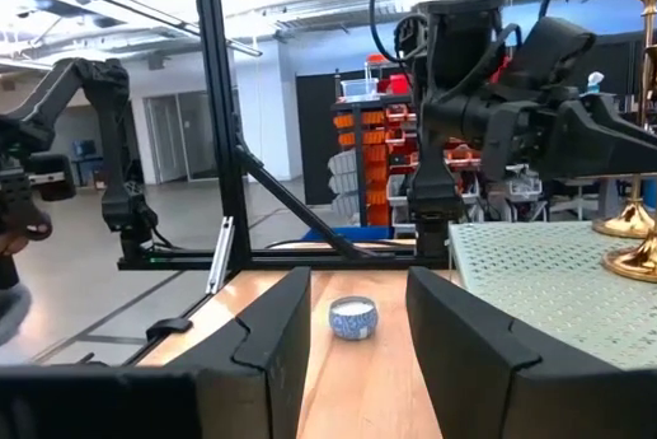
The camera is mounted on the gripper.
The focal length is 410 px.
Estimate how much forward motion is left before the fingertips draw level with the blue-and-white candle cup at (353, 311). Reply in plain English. The forward distance from the fingertips along the tool axis to the blue-and-white candle cup at (353, 311) is 34.6 cm.
